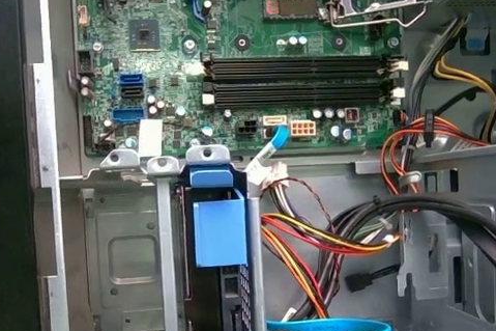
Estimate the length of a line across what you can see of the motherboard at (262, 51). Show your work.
Real span: about 24.2 cm
Opposite edges: (77, 51), (399, 51)
Span in pixels = 399 - 77 = 322 px
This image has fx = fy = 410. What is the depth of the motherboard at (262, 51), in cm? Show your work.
Depth = focal length * real span / span in pixels = 410 * 24.2 / 322 = 30.8 cm
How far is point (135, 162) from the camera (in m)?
0.159
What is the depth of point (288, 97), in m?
0.302
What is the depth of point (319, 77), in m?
0.306
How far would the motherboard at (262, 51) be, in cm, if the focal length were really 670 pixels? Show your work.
Depth = focal length * real span / span in pixels = 670 * 24.2 / 322 = 50.4 cm
